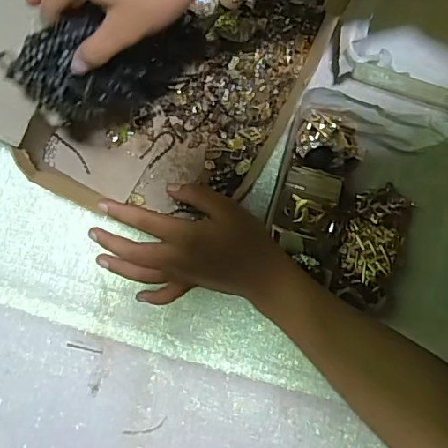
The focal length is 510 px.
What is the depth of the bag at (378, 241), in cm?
49.3
